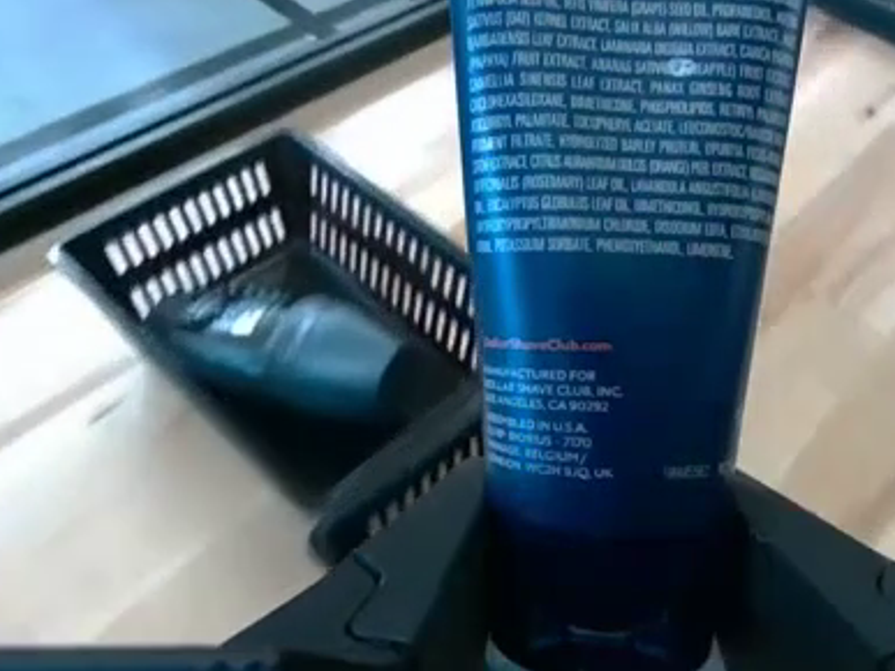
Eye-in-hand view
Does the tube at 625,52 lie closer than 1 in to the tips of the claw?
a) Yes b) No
b) No

